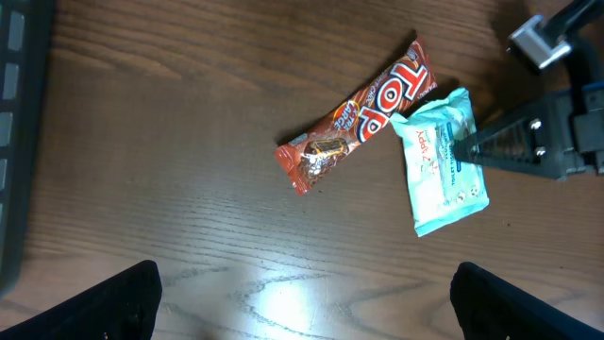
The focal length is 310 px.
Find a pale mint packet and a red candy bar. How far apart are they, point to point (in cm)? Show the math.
Pale mint packet: pixel (445, 180), depth ≈ 29.0 cm
Red candy bar: pixel (313, 152), depth ≈ 28.2 cm
Gap across the image ≈ 12.8 cm
Depth gap = 29.0 - 28.2 = 0.8 cm
Total distance = √(gap across the image² + depth gap²) = √(12.8² + 0.8²) = 12.8 cm
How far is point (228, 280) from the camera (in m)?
0.317
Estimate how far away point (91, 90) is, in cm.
27.8
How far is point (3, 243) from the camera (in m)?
0.263
